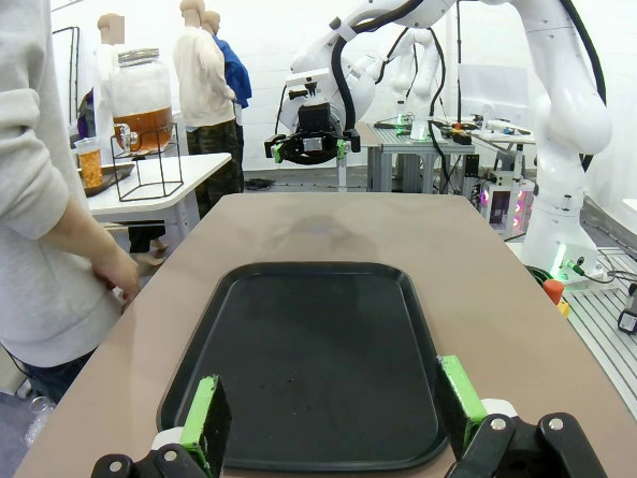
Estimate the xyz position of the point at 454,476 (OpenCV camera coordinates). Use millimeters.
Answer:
(31, 53, 73)

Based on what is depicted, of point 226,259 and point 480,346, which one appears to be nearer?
point 480,346

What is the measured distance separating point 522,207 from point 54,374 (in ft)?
9.294

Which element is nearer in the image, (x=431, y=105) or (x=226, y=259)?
(x=226, y=259)

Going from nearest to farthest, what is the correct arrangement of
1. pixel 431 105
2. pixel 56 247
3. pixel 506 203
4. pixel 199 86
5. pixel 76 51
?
pixel 56 247 < pixel 199 86 < pixel 431 105 < pixel 506 203 < pixel 76 51

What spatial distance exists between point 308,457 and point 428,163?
2196mm

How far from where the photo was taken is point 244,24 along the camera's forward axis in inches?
140.89

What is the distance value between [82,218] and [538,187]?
0.841m

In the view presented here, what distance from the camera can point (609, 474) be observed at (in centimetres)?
22.1

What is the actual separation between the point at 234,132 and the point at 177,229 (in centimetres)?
140.3

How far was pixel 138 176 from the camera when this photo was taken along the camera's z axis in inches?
42.60

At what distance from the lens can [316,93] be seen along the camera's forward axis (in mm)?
624

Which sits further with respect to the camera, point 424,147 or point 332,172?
point 332,172

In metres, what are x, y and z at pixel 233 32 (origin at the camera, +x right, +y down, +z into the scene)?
(-0.889, -2.155, 3.621)

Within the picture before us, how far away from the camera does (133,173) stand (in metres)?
1.184

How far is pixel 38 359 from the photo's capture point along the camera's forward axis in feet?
1.616

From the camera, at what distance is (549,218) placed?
71.4cm

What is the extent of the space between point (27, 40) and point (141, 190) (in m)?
0.679

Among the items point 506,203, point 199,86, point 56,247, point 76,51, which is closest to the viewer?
point 56,247

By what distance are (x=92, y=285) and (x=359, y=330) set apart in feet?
1.402

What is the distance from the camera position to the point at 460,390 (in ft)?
0.357

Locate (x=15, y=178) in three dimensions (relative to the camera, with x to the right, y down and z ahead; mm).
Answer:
(-338, -70, 338)

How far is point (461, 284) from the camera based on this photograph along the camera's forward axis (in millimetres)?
531
